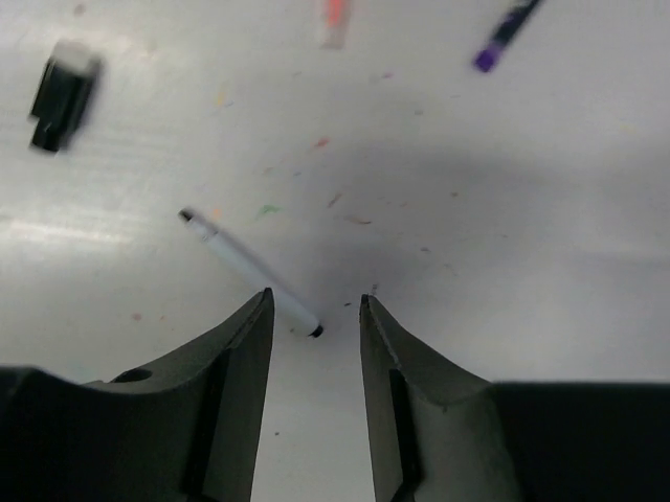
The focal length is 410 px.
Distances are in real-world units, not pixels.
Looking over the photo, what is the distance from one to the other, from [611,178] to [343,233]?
157 mm

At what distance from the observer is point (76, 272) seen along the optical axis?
0.584 ft

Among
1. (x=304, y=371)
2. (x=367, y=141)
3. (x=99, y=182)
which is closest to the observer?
(x=99, y=182)

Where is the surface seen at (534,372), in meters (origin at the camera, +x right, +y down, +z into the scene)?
(0.127, 0.075, 0.257)

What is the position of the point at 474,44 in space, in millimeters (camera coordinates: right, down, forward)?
(65, -97, 188)

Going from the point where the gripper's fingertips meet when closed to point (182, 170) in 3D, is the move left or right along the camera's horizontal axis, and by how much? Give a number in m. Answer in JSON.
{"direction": "left", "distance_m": 0.059}

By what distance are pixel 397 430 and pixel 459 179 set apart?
16.8 centimetres

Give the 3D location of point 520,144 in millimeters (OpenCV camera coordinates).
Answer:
(96, -56, 209)

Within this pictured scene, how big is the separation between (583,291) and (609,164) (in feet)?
0.248

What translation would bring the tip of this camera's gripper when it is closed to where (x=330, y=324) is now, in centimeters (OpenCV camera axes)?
(0.4, 1.9, 6.5)

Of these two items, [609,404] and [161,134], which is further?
[161,134]

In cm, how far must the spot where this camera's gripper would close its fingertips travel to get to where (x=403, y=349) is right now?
6.1

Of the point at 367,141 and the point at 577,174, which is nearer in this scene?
the point at 367,141

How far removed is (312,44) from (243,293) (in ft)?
0.381

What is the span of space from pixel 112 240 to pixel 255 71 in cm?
9.5

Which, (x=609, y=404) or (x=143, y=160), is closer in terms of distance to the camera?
(x=609, y=404)

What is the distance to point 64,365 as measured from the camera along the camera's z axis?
18.9 cm

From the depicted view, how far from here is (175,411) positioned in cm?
5.8

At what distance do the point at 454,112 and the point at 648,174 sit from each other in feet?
0.427

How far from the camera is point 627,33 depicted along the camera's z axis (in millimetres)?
204

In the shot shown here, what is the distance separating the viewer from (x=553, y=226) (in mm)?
228

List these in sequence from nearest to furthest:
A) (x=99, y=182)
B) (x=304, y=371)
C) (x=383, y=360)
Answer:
1. (x=383, y=360)
2. (x=99, y=182)
3. (x=304, y=371)

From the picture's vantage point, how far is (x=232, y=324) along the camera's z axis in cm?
10.9

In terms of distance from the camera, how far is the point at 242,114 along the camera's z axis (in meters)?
0.175

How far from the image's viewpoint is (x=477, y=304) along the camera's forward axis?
0.761ft

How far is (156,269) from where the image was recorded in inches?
7.30

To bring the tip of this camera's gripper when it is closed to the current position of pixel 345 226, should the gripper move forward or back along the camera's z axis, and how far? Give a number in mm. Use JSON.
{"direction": "forward", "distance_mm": 51}
